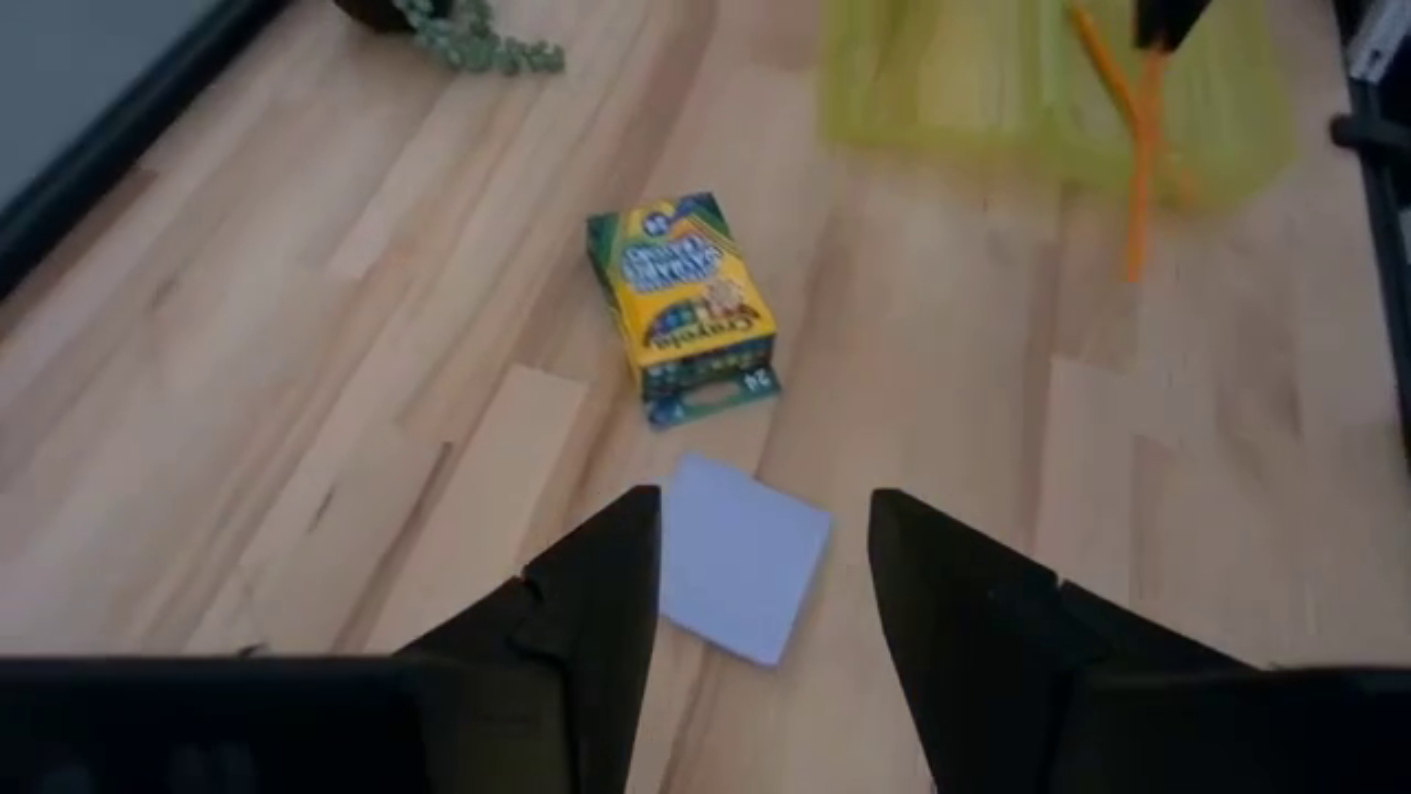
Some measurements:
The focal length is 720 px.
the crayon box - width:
3 inches
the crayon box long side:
5 inches
